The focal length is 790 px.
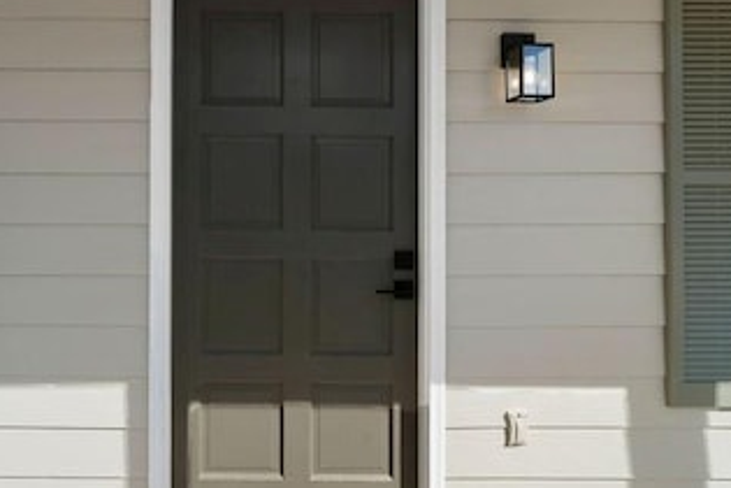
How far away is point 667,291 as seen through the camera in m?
2.97

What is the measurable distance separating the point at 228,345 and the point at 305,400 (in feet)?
1.12

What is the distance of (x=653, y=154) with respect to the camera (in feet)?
9.64

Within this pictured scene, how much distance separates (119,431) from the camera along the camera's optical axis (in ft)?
8.83

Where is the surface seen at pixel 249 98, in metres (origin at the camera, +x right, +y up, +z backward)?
(-0.42, 0.52, -2.78)

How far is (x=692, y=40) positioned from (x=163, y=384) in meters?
2.21

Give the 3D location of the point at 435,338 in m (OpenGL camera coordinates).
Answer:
(0.23, -0.32, -2.83)

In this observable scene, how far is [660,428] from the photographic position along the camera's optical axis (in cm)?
300

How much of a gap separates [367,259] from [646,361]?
1.03 meters

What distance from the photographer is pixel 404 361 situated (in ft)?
9.56

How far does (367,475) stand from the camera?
9.59 ft

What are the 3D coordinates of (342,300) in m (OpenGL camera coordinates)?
(-0.09, -0.20, -2.87)

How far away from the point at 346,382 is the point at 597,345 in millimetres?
886

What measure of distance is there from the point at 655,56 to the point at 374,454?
5.65 feet

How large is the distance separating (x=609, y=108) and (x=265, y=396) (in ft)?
5.21

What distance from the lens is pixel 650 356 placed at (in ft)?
9.78

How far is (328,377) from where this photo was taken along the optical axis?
2880 mm

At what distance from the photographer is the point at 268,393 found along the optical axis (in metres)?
2.86
